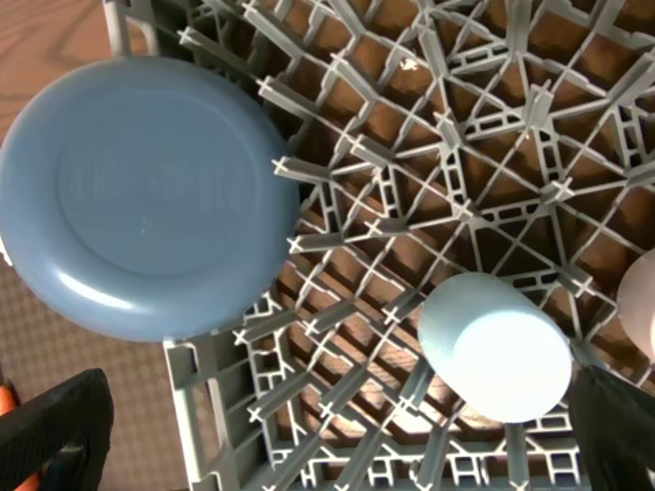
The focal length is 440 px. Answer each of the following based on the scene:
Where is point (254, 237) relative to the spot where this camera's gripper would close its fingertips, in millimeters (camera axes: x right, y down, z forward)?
(-52, -39, 206)

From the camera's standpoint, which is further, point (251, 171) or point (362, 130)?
point (362, 130)

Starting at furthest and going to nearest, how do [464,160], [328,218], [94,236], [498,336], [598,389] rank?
1. [328,218]
2. [464,160]
3. [94,236]
4. [498,336]
5. [598,389]

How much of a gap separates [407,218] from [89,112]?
0.223 metres

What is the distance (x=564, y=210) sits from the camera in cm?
30.0

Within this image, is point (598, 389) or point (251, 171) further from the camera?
point (251, 171)

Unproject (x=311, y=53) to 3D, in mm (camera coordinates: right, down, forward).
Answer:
(-13, -160, 367)

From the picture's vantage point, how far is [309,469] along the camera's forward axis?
14.66 inches

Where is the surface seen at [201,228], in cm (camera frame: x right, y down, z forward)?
(-8.1, -1.1, 28.9)

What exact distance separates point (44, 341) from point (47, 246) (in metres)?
0.287

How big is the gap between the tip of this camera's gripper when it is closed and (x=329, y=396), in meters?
0.210

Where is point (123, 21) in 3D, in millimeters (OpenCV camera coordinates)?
(-150, -166, 329)

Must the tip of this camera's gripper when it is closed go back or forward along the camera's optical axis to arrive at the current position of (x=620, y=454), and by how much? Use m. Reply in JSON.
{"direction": "back", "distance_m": 0.021}

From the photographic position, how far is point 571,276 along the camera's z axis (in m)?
0.288

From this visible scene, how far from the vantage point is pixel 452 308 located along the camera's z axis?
244 millimetres

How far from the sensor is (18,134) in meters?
0.267

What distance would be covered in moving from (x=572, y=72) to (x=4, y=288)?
59.3 cm

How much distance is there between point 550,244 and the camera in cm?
30.4

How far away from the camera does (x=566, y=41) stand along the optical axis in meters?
0.299

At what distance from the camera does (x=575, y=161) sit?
0.290 meters

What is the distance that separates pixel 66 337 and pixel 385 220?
0.379 metres

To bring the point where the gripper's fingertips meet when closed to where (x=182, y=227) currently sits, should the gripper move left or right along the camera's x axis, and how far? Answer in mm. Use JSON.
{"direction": "left", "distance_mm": 96}

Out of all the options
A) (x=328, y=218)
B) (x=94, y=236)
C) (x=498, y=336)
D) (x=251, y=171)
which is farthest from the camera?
(x=328, y=218)

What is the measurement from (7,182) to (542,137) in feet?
1.125

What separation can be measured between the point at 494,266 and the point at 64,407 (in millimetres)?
291

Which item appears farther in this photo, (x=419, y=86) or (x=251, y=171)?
(x=419, y=86)

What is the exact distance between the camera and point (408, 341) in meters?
0.346
